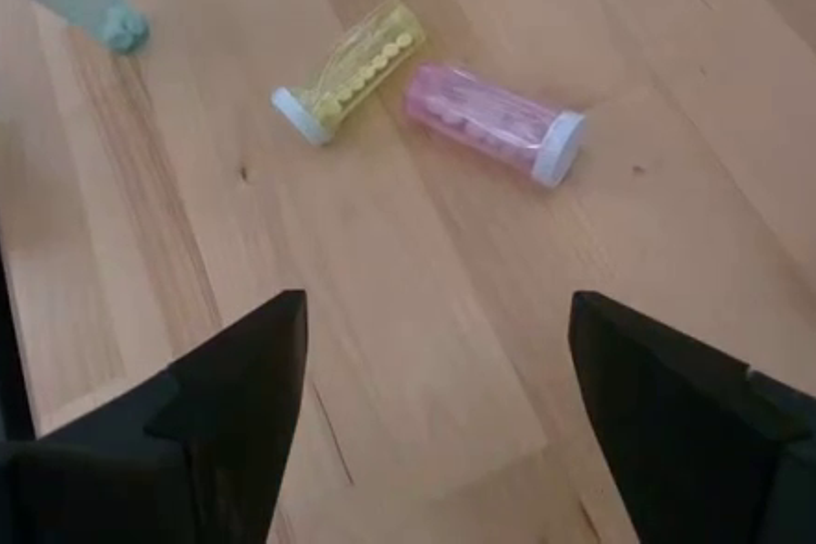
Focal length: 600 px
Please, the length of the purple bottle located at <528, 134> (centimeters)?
6.6
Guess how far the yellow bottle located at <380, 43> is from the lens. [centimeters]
24.4
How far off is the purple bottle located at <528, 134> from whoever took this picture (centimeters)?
20.4
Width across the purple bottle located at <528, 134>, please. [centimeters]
2.3
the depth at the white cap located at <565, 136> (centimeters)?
19.7
